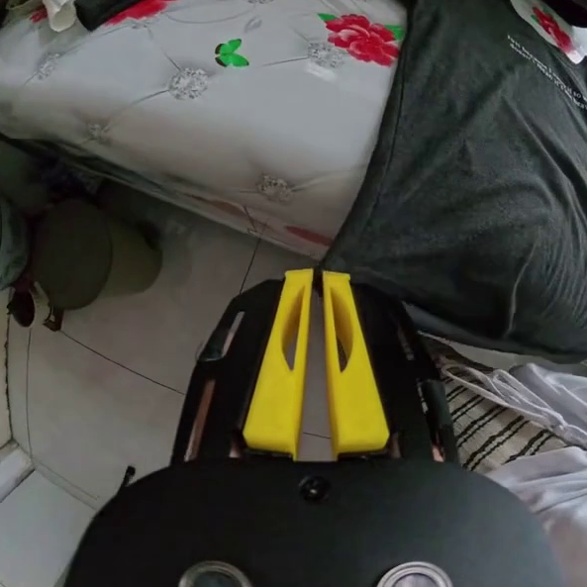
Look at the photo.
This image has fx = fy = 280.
The spot at (x=386, y=187) or the spot at (x=102, y=462), which one's closer? Answer in a sentence.
Answer: The spot at (x=386, y=187) is closer to the camera.
79 centimeters: is the spot at (x=199, y=294) farther than that from the camera? True or false?
Answer: True
i need the depth for the spot at (x=449, y=148)
(Unit: centimetres) Answer in a sentence.
Answer: Its depth is about 21.1 centimeters.
What distance is there between the spot at (x=102, y=462) and the spot at (x=252, y=35), in centimetres? Tell me briefly.
Answer: Approximately 155.1 centimeters.
I'd like to know the distance between the spot at (x=449, y=148) and the spot at (x=199, y=294). (Unit: centimetres) Tell me briefly.
Answer: About 104.6 centimeters.
please estimate depth for the spot at (x=211, y=70)
(Unit: centimetres) Tell me briefly.
Answer: 19.3 centimeters, roughly.
